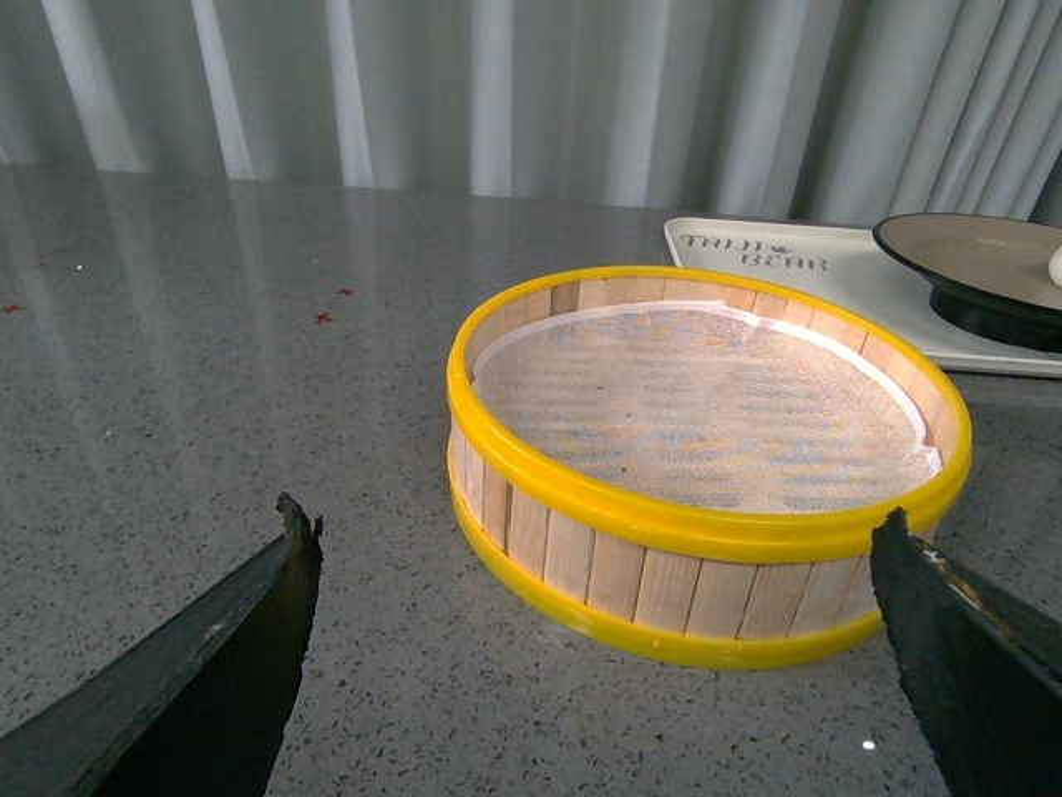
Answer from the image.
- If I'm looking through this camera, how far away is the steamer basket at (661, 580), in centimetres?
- 21.7 centimetres
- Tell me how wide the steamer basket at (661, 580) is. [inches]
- 6.9 inches
